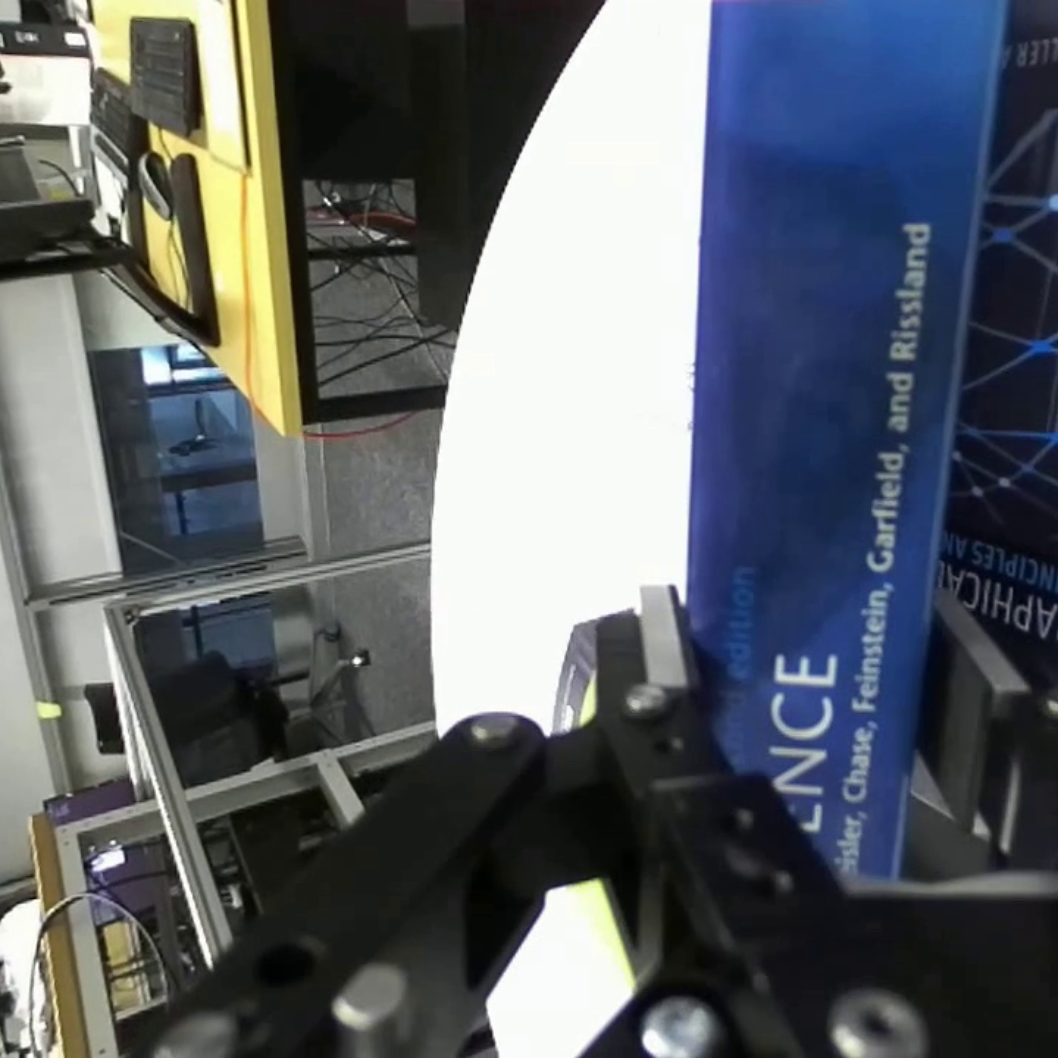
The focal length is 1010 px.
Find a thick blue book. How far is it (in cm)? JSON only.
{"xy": [851, 78], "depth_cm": 12.2}
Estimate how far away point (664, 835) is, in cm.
9.7
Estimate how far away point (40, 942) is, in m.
2.169
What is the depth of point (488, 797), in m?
0.107
